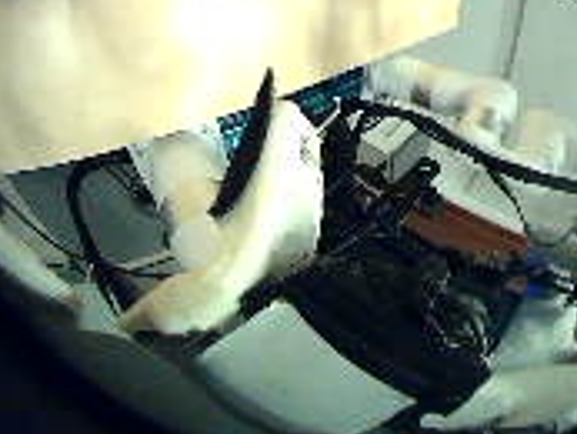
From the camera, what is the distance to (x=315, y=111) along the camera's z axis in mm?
494

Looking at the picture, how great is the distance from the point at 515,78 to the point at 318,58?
3.621ft

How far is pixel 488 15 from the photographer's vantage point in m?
0.637

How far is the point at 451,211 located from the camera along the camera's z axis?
1.522 m

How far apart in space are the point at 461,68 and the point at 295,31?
45.45 inches

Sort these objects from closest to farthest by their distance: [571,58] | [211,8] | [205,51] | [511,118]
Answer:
[211,8]
[205,51]
[511,118]
[571,58]

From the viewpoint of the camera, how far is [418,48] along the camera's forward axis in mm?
1047

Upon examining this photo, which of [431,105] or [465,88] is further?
[431,105]

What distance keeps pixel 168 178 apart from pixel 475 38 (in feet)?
4.225

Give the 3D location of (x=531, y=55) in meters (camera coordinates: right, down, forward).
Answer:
(1.038, -0.496, 0.638)

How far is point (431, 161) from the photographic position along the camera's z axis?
343 mm

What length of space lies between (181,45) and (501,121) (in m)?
0.477

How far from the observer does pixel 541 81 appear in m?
0.698

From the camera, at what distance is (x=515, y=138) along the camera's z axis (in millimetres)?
320

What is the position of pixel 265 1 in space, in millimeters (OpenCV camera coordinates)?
(-45, -237, 236)

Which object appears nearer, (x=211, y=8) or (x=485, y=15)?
(x=211, y=8)

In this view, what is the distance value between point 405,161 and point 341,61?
1.075 metres

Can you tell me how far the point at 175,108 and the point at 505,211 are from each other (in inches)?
68.99

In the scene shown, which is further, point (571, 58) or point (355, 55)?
point (571, 58)

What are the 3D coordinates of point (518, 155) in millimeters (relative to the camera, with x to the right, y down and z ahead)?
(342, -38, 314)

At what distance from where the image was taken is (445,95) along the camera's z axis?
1.243 ft

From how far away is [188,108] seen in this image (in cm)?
30.6

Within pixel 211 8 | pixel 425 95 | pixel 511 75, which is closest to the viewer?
pixel 211 8
